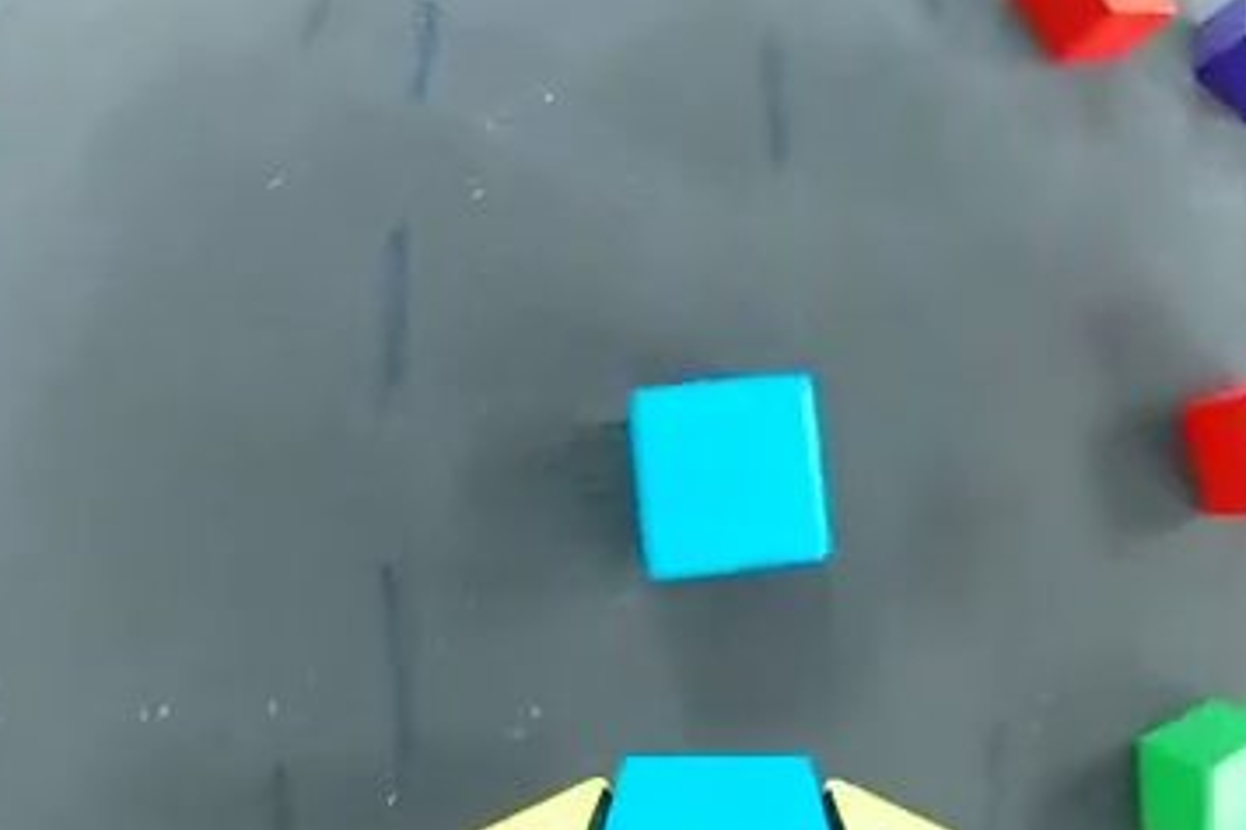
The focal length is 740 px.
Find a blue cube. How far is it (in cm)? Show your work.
Position in the image: (733, 499)
Edges: (718, 379), (740, 570)
Size in pixels = √((740 - 718)² + (570 - 379)²) = 192 px
Physical size ≈ 3.1 cm
Depth = focal length · physical size / size in pixels = 740 · 3.1 / 192 = 11.9 cm
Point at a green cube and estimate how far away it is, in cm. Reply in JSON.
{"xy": [1216, 768], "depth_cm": 13.2}
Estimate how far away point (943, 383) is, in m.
0.154
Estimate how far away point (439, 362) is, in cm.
14.2
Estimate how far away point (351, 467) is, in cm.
13.9
